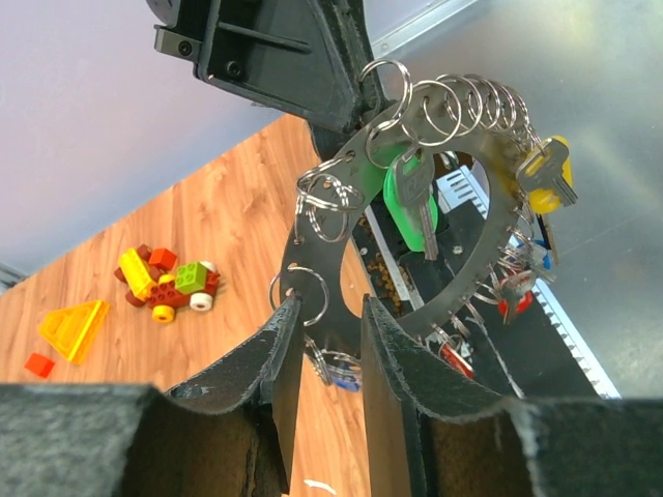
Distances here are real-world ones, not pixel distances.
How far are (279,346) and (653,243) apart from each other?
401 mm

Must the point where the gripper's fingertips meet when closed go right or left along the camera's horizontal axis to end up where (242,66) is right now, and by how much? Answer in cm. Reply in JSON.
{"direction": "left", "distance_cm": 3.7}

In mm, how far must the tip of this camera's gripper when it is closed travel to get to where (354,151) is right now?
52

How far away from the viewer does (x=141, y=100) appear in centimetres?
71.8

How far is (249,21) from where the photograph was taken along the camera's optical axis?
18.3 cm

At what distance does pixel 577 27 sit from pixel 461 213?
295 millimetres

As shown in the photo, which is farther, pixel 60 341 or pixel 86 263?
pixel 86 263

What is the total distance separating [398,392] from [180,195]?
2.414ft

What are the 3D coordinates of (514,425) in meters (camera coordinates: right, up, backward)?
(0.014, -0.013, -0.033)

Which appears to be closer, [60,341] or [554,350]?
[554,350]

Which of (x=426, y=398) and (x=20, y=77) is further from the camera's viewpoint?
(x=20, y=77)

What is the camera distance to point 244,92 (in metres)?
0.18

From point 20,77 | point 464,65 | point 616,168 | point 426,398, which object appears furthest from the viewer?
point 20,77

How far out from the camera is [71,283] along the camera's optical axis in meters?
0.76

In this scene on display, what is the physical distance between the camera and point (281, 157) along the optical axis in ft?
2.23

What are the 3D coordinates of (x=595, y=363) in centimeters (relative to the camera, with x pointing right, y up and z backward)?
(21.0, -9.2, -35.1)

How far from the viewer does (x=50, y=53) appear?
0.64m

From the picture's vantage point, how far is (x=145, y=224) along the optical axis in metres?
0.76

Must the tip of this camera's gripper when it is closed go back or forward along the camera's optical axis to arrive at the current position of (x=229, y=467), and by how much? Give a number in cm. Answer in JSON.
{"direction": "back", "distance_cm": 9.8}

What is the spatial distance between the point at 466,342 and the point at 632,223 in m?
0.18

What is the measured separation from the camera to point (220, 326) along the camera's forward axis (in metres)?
0.56

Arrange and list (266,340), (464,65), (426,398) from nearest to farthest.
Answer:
(426,398), (266,340), (464,65)

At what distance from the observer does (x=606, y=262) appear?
38.7cm

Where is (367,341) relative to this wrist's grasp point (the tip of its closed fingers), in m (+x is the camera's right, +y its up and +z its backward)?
(0.009, -0.004, 0.038)

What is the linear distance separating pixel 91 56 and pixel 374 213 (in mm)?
482

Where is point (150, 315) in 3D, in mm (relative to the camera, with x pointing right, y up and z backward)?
(-254, -94, -629)

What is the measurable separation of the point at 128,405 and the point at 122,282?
71.5 cm
